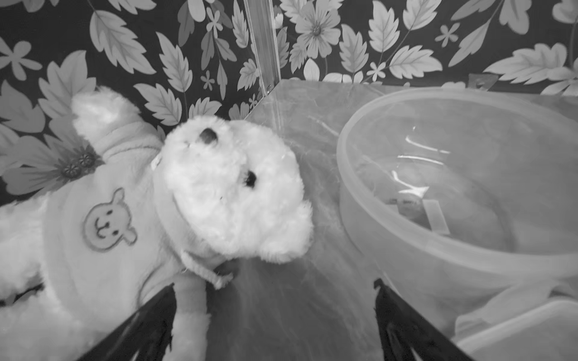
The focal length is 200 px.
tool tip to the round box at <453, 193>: 21 centimetres.
